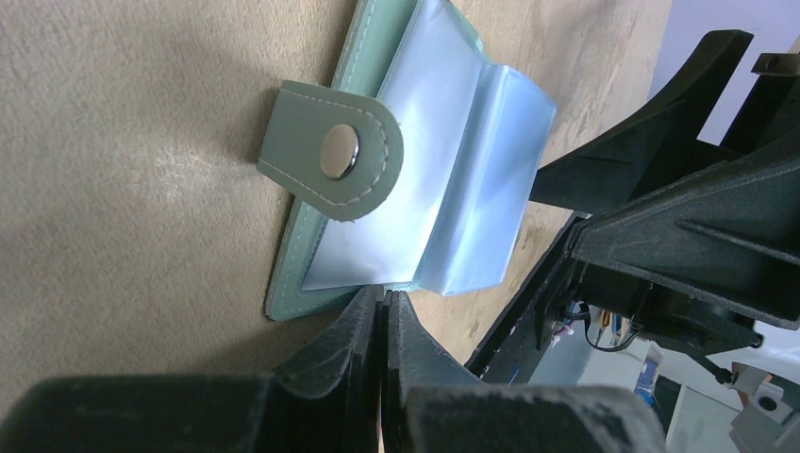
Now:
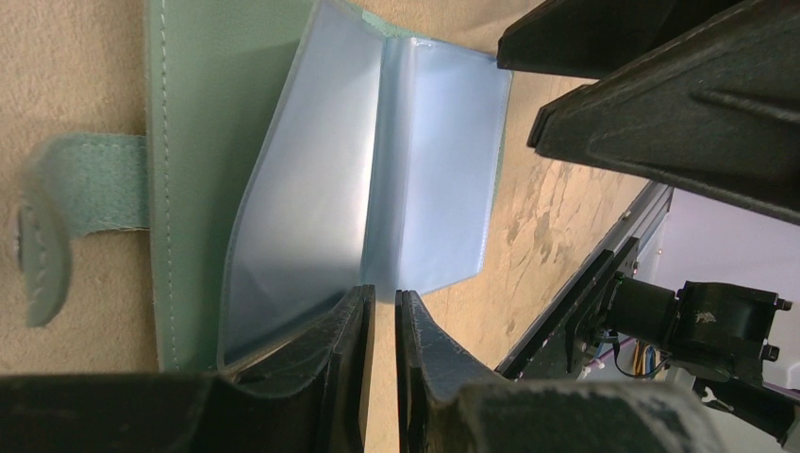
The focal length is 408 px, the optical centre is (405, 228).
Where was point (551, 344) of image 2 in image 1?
[519, 329]
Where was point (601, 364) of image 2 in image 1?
[570, 331]
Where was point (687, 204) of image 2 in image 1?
hidden
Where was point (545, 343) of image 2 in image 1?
[514, 329]
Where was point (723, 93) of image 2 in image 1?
moved
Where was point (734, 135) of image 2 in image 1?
moved
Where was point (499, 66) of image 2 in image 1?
moved
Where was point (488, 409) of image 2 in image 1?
on the gripper
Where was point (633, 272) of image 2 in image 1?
hidden
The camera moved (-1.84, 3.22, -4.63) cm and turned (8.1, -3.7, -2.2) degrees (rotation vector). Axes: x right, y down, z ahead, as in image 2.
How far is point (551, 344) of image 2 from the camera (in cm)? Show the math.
In image 1: (519, 329)
Lens distortion: small
Without the rotation = (519, 329) rotated by (-8.1, 3.7, 2.2) degrees = (549, 401)
Shift in y = 401 − 344 = 57 px
Pixels from centre = 401 − 228 = 173 px
Depth = (focal length × move down − pixels from centre × move ahead) ÷ shift = (408 × 3.22 − 173 × (-4.63)) ÷ 57 = (1313.76 − (-800.99)) ÷ 57 = 2114.75 ÷ 57 = 37.1 cm
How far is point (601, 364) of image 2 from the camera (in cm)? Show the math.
In image 1: (570, 331)
Lens distortion: small
Without the rotation = (570, 331) rotated by (-8.1, 3.7, 2.2) degrees = (605, 407)
Shift in y = 407 − 364 = 43 px
Pixels from centre = 407 − 228 = 179 px
Depth = (focal length × move down − pixels from centre × move ahead) ÷ shift = (408 × 3.22 − 179 × (-4.63)) ÷ 43 = (1313.76 − (-828.77)) ÷ 43 = 2142.53 ÷ 43 = 49.8 cm
